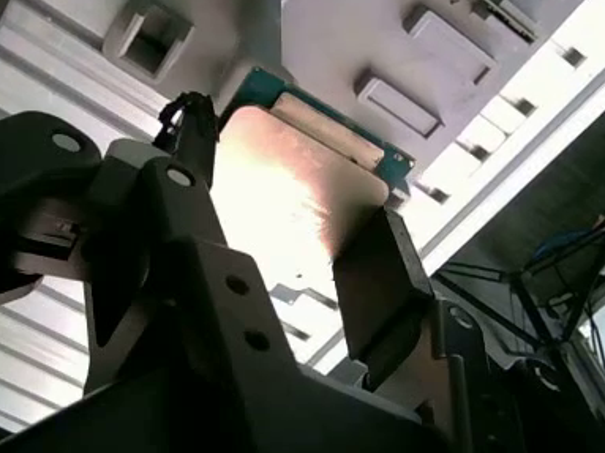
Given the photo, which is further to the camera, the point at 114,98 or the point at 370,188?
the point at 114,98

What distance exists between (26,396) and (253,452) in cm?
54.8

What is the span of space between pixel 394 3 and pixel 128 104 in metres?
0.175

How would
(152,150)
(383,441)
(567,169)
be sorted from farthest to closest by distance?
(567,169), (152,150), (383,441)

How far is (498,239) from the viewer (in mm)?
1480

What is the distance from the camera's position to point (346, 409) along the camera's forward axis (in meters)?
0.087

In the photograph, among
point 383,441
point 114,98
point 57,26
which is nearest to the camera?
point 383,441

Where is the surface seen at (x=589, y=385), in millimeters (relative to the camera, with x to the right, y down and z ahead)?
(539, 301, 1227)

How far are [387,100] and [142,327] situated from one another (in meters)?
0.317

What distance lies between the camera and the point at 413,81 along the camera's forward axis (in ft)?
1.282

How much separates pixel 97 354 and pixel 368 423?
0.047m

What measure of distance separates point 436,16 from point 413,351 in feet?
0.923

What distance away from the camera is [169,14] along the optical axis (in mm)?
358

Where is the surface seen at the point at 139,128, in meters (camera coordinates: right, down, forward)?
(-0.108, -0.065, 0.408)

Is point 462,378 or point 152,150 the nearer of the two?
point 462,378

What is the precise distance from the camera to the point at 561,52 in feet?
1.295

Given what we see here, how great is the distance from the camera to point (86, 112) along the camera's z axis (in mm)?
400

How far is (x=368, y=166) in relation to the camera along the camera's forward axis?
150mm

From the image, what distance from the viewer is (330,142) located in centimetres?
14.6

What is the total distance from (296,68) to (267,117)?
0.255 metres

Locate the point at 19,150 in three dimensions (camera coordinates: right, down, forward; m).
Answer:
(-0.045, -0.012, 0.096)

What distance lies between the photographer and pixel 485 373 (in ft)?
0.351

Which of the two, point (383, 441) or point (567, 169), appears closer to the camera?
point (383, 441)
